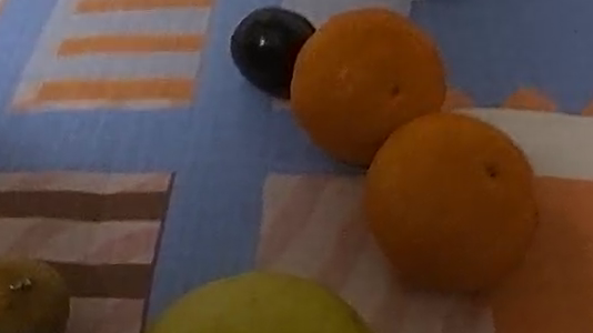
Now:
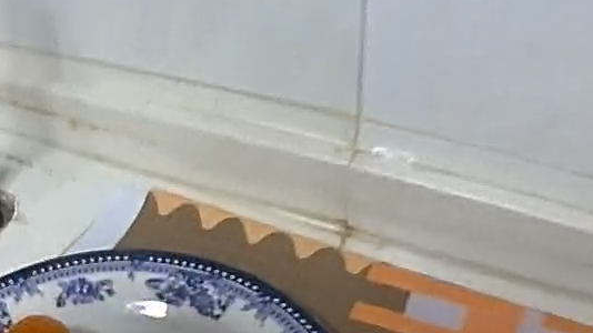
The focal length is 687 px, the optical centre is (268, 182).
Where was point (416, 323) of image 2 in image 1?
out of view
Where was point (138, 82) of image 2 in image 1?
out of view
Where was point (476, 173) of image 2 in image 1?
out of view
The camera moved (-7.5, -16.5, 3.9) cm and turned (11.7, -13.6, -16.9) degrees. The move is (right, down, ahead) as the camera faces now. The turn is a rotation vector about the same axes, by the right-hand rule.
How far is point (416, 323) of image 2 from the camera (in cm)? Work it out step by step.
In image 1: out of view, so can't triangulate
Estimated depth ~ 31.8 cm
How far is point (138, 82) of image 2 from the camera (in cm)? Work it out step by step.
In image 1: out of view, so can't triangulate
Estimated depth ~ 40.5 cm
